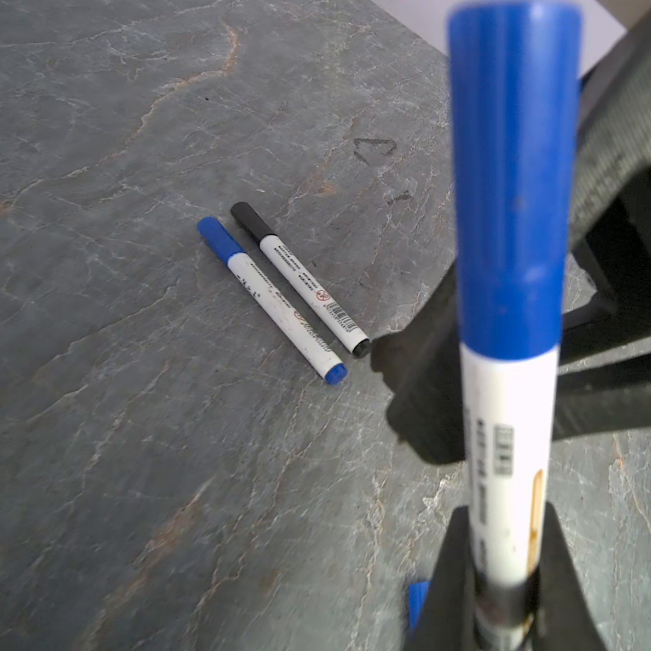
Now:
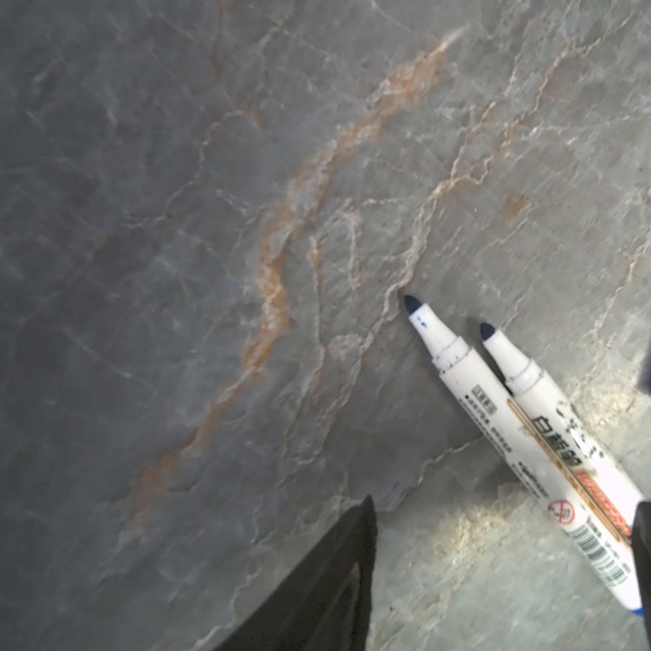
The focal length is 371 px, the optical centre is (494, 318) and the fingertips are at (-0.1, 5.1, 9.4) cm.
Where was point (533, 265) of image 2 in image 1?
[291, 617]
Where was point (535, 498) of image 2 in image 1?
out of view
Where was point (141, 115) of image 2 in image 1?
out of view
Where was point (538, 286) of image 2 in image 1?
[298, 632]
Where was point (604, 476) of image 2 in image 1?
out of view
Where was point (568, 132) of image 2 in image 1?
[300, 508]
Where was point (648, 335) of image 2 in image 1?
[395, 621]
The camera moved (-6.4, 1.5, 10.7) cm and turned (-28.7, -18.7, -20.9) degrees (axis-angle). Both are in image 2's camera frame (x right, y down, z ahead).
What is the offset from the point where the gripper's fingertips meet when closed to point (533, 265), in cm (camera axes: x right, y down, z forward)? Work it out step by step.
Same point in image 1: (291, 617)
Lens distortion: small
With the camera's turn undone = (291, 617) rotated by (28.7, 18.7, 20.9) degrees = (411, 325)
Parallax in x = 411 - 533 = -122 px
Pixels from centre = 411 - 494 = -83 px
Depth = (focal length · move right - pixels from centre · move ahead) / parallax = (371 · (-6.4) - (-83) · 10.7) / (-122) = (-2374.4 - (-888.1)) / (-122) = -1486.3 / (-122) = 12.2 cm
Right of the camera = (x - centre x) · depth / focal length = (533 - 494) · 12.2 / 371 = 1.3 cm
Down from the camera = (y - centre y) · depth / focal length = (265 - 318) · 12.2 / 371 = -1.7 cm
From the fingertips = (right, down, depth) - fingertips = (1.3, -1.7, 12.2) - (-0.1, 5.1, 9.4) = (1.4, -6.8, 2.8) cm
Between the fingers? no
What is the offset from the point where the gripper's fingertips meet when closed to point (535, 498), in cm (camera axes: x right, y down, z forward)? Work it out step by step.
Same point in image 1: out of view, so can't triangulate
Estimated depth ≈ 12.9 cm
Right of the camera ≈ 1.4 cm
Down from the camera ≈ 5.9 cm
From the fingertips = (right, down, depth) - fingertips = (1.4, 5.9, 12.9) - (-0.1, 5.1, 9.4) = (1.5, 0.8, 3.5) cm
Between the fingers? no
